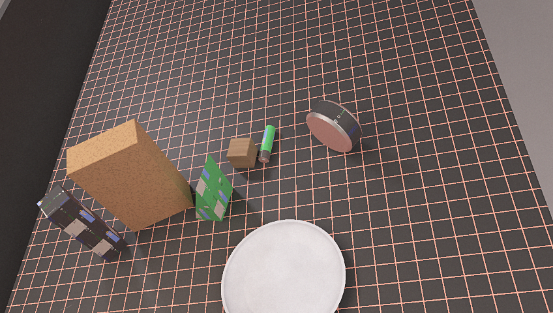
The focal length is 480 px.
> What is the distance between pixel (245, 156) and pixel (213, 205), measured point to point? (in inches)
~3.8 inches
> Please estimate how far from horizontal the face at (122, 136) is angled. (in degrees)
~0°
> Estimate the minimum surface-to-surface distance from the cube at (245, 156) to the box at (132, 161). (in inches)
~3.2 inches
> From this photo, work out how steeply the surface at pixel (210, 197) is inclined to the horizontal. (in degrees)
~90°
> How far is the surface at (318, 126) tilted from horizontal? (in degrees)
~90°
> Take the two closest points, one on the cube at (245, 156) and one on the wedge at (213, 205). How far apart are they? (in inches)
~1.4 inches
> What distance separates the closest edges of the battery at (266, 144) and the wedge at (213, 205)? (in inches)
~2.4 inches
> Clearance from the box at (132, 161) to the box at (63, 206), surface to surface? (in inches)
~0.7 inches
